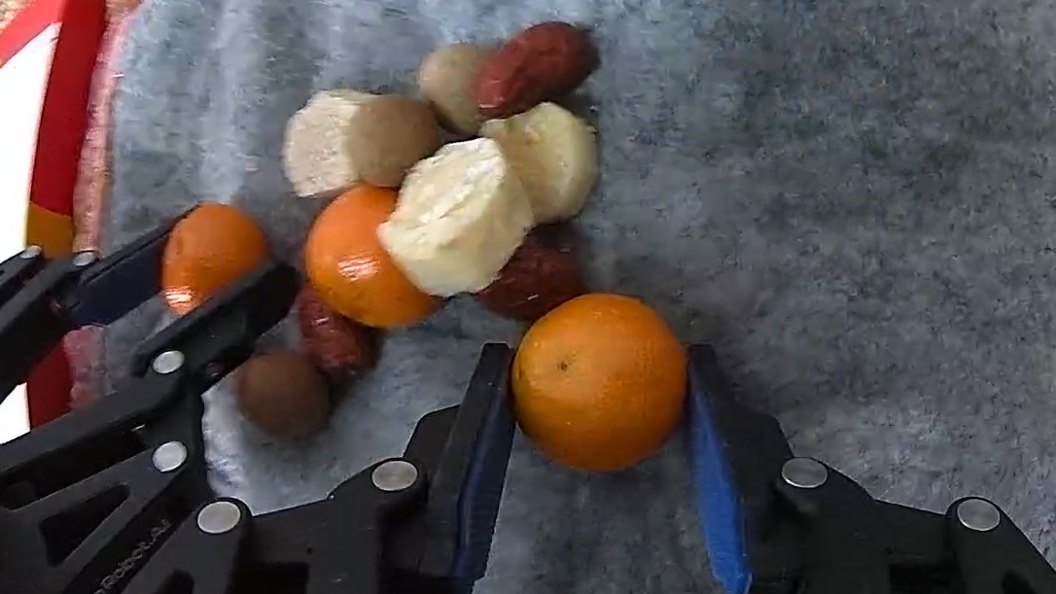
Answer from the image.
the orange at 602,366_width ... 3 cm
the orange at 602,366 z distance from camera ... 10 cm
